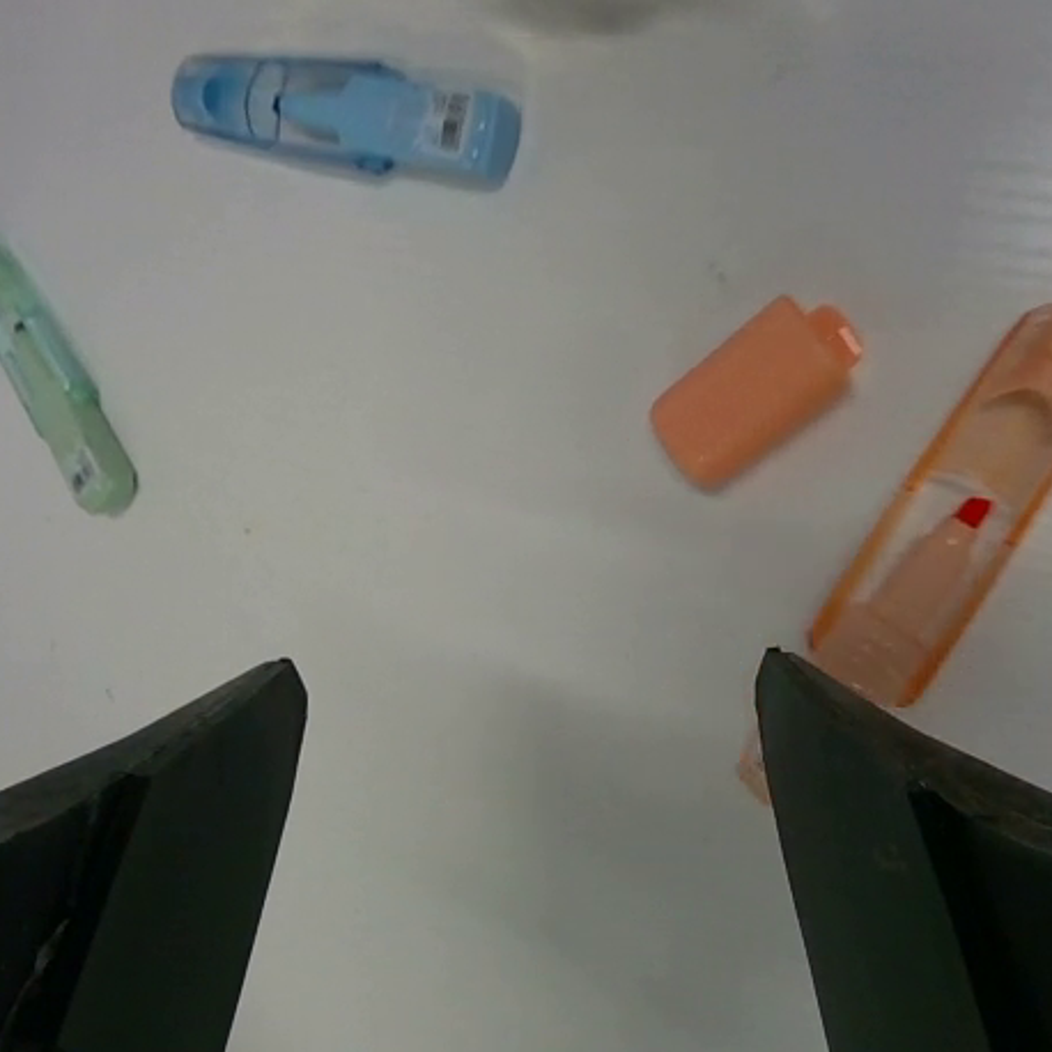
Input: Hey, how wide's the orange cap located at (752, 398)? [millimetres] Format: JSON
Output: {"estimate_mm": 25}
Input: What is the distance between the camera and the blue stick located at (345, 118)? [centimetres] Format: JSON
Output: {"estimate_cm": 24.3}
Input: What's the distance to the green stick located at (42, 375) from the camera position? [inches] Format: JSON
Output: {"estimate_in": 12.9}
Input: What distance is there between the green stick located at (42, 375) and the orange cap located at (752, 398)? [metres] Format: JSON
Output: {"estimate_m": 0.268}
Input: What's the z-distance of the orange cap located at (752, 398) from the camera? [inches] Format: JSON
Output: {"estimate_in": 7.6}
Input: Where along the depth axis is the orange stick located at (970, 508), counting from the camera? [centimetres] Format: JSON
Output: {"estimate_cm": 17.8}
